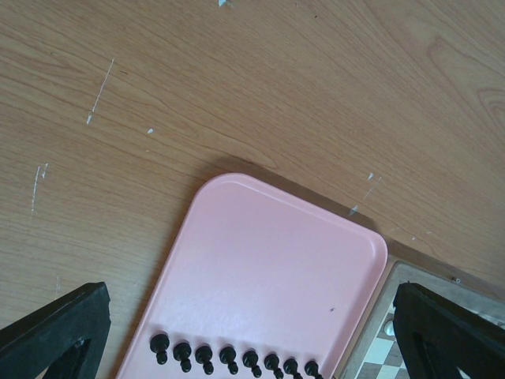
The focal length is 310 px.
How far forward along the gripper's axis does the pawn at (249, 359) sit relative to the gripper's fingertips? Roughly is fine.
13 cm.
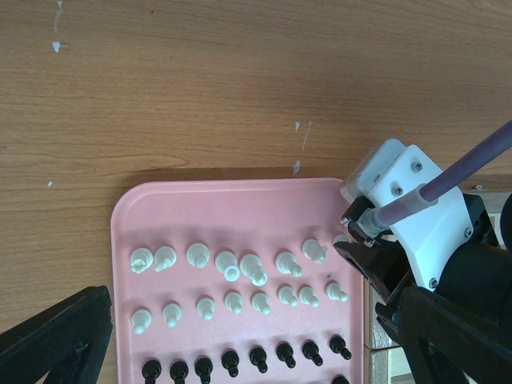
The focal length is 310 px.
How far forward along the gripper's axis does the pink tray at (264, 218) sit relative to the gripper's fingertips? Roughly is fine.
18 cm.
